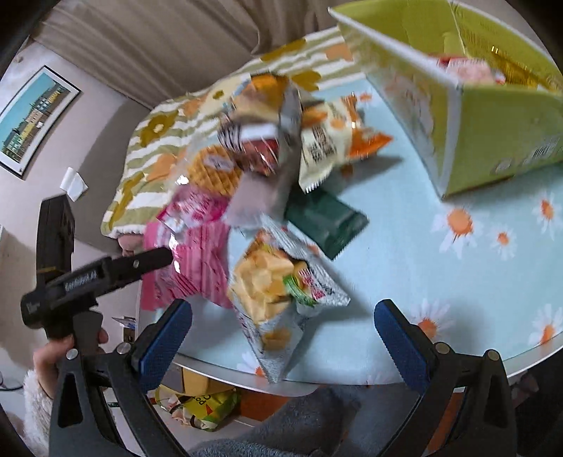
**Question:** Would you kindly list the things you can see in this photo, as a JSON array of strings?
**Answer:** ["gripper fingers", "black handle", "hand", "shiny packets", "table", "floral tablecloth", "yellow-green open box", "striped patterned fabric", "framed picture"]

**Question:** What depth does the camera see the surface at (x=137, y=94) at in metres? Digits only.
**Answer:** 1.109

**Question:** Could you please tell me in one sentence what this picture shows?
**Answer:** A hand-held gripper with two black fingers is positioned over a table where a pile of colourful shiny packets lies beside an open box.

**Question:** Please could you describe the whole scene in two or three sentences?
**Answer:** A table covered with a pale blue cloth printed with white flowers holds a heap of shiny packets in gold, pink, orange and dark green, with an open yellow-green box at the upper right. Two dark gripper fingers reach in from the bottom, and a hand holds a black handle on the left. Behind the table are a striped patterned fabric and a framed picture, and another colourful packet can be seen below the table edge.

